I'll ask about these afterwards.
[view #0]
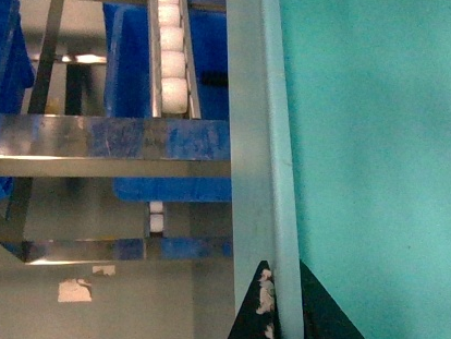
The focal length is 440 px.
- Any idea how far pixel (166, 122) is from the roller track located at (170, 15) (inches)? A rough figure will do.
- Around 6 inches
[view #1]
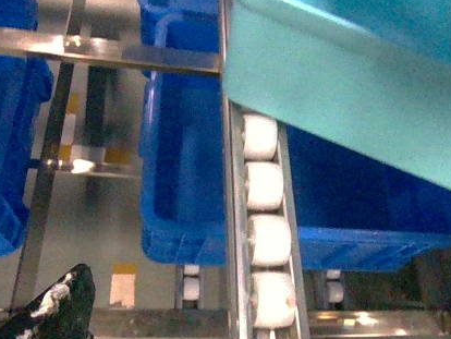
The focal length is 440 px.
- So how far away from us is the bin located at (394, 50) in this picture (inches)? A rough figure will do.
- Around 8 inches
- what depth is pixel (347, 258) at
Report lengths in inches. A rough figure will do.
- Around 24 inches
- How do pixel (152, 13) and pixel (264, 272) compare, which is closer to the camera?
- Pixel (264, 272)
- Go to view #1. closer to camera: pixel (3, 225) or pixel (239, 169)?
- Pixel (239, 169)
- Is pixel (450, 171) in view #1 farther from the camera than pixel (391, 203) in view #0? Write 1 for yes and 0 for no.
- 1
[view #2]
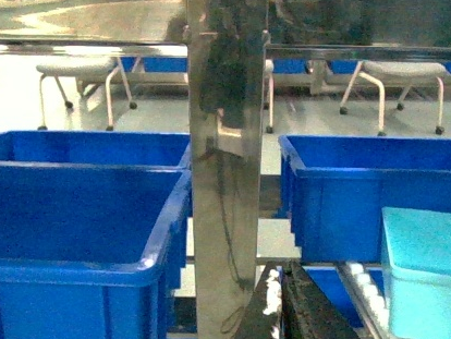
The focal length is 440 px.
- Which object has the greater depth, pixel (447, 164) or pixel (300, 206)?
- Pixel (447, 164)
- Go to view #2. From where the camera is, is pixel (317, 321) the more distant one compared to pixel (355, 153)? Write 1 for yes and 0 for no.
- 0
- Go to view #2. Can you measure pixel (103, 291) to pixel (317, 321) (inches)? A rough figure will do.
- Around 13 inches
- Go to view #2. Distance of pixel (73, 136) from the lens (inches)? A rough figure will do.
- Around 43 inches
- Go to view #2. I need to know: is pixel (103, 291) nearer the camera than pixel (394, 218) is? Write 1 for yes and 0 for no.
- 1
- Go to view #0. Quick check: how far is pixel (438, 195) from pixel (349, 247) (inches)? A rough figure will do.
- Around 2 inches
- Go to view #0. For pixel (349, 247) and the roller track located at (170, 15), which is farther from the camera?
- The roller track located at (170, 15)
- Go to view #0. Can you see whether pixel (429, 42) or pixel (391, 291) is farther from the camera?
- Pixel (429, 42)
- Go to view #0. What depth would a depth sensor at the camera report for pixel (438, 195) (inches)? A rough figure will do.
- Around 8 inches
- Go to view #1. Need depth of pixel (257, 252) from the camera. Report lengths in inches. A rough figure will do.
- Around 10 inches
